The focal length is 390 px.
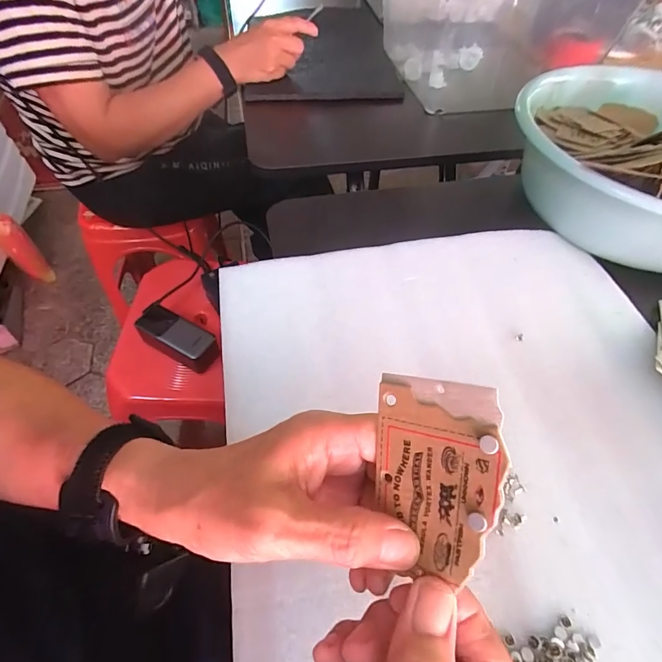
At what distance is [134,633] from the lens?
0.262 metres

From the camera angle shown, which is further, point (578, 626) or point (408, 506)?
point (578, 626)

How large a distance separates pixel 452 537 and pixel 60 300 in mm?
1485

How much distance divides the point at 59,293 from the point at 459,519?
58.97 inches

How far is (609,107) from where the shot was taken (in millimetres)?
486

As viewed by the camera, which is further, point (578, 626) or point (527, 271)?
point (527, 271)

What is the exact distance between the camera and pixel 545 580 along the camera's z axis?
234mm

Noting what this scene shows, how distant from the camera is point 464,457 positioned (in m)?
0.156

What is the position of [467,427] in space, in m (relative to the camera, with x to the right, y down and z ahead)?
(0.055, 0.039, 0.157)

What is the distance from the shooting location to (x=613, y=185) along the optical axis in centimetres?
31.9

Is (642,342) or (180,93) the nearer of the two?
(642,342)

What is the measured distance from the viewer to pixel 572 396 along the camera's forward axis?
0.309 m

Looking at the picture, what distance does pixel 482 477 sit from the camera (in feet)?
0.498

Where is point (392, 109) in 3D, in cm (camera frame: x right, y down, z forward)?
(9.8, -35.0, 61.4)

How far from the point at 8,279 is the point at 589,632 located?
1.701 metres

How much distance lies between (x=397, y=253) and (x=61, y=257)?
5.031ft

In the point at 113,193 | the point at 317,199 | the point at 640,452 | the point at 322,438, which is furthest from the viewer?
the point at 113,193

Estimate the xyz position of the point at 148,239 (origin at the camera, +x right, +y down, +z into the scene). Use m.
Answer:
(-0.421, -0.212, 0.901)

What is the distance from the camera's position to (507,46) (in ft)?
2.591

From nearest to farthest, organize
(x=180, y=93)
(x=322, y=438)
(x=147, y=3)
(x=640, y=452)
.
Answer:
(x=322, y=438), (x=640, y=452), (x=180, y=93), (x=147, y=3)

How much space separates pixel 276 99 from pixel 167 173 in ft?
0.992

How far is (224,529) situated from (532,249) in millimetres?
375

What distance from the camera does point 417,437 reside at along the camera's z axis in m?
0.168
